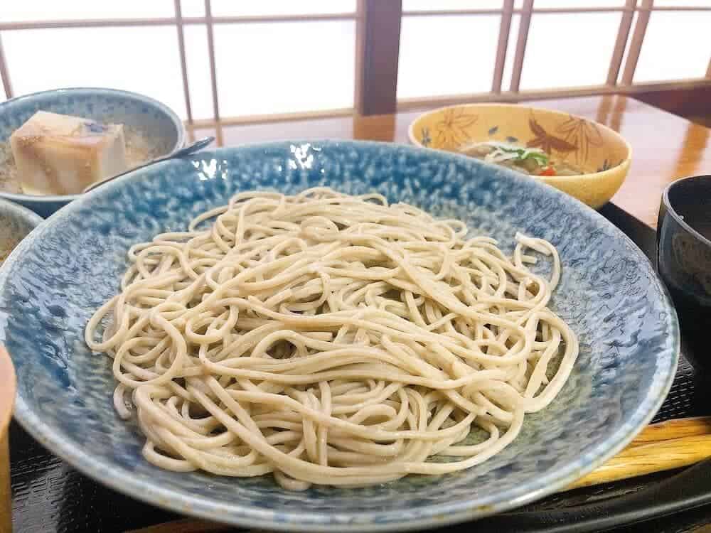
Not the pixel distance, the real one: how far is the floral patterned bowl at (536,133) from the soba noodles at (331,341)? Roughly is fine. approx. 9 in
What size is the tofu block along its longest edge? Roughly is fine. approx. 2 in
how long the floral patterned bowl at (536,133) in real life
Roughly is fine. approx. 5 in
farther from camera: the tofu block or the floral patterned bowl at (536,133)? the floral patterned bowl
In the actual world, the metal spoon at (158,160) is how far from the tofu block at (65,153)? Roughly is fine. approx. 2 in
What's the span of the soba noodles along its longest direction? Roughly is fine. approx. 8 in
